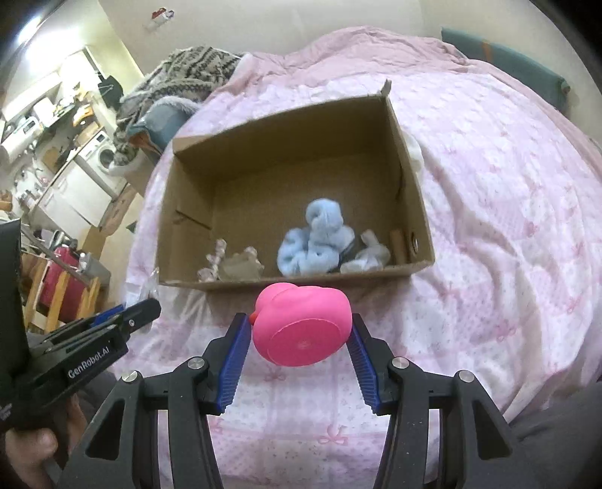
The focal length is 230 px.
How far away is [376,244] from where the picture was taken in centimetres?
25.1

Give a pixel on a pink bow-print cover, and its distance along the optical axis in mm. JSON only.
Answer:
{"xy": [489, 226], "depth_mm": 229}

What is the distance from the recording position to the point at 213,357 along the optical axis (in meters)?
0.079

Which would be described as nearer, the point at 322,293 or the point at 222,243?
the point at 322,293

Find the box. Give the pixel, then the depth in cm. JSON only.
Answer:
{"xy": [410, 211], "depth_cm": 20.2}

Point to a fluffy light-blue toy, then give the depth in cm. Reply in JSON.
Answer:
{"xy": [316, 243], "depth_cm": 22.0}

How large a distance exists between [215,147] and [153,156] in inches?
16.76

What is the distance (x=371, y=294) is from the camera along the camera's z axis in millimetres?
241

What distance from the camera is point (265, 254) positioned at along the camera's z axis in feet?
0.993

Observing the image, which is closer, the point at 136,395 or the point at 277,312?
the point at 136,395

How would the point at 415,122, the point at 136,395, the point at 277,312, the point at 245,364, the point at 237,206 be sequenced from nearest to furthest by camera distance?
the point at 136,395 < the point at 277,312 < the point at 245,364 < the point at 237,206 < the point at 415,122

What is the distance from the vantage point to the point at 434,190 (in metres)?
0.294

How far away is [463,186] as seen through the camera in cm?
27.1

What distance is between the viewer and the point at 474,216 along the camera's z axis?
0.243m

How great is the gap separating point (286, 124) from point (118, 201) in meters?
2.822

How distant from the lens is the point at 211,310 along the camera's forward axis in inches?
11.47

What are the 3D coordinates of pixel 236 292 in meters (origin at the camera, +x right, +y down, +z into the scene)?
(-0.082, 0.042, 0.294)

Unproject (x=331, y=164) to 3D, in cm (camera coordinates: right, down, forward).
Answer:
(4.6, -13.6, 30.4)

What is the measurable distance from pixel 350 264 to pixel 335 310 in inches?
5.15

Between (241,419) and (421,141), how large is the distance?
0.497 meters

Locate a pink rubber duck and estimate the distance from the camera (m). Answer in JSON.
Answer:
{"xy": [303, 325], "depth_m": 0.091}
